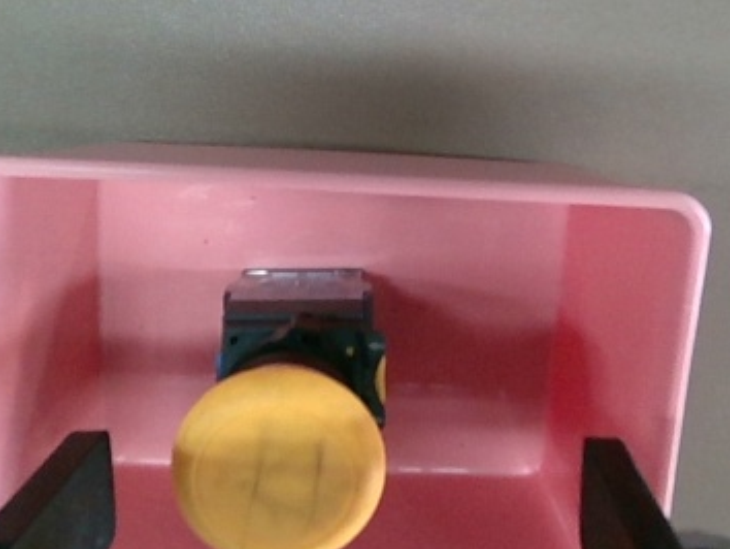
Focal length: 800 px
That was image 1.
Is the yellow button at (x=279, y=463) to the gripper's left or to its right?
left
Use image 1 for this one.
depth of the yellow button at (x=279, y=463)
roughly 14.4 cm
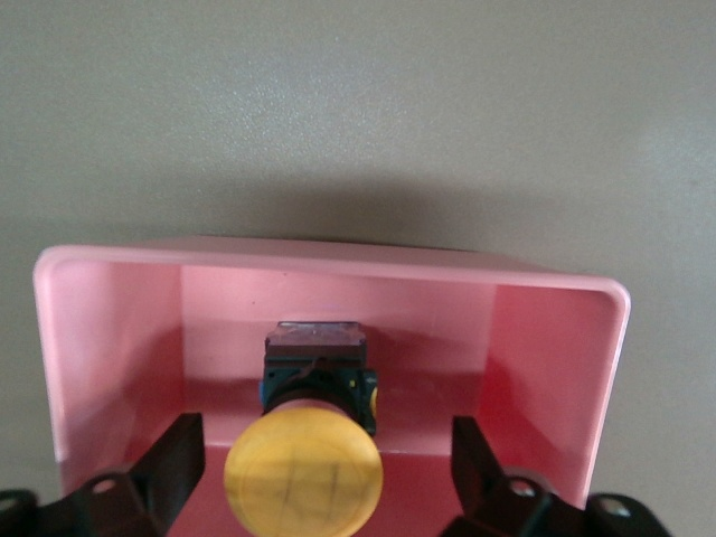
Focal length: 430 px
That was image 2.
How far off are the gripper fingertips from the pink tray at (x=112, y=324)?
roughly 8.5 cm
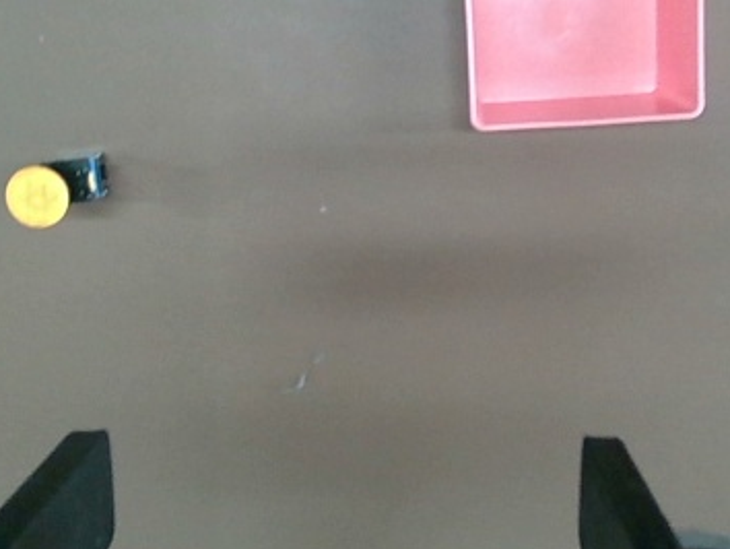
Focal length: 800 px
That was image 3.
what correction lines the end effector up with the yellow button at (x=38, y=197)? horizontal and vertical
left 21.7 cm, up 0.2 cm
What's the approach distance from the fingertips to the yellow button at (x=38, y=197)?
roughly 33.8 cm
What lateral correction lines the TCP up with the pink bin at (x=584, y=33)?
right 13.8 cm
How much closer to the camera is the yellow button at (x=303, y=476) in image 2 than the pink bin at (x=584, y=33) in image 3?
45.1 cm
